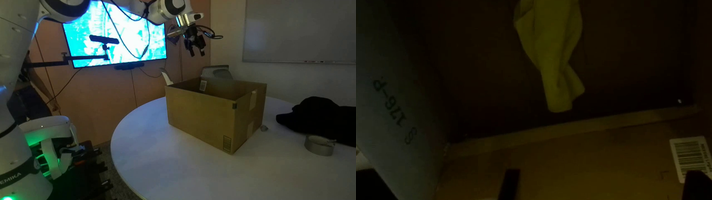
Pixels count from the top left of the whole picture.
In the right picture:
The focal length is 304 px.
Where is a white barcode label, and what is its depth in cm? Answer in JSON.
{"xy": [691, 154], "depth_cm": 43.2}
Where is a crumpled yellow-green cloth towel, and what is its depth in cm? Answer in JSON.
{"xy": [550, 41], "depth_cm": 47.7}
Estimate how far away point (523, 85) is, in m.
0.583
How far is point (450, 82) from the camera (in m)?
0.593
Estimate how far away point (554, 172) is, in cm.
47.2
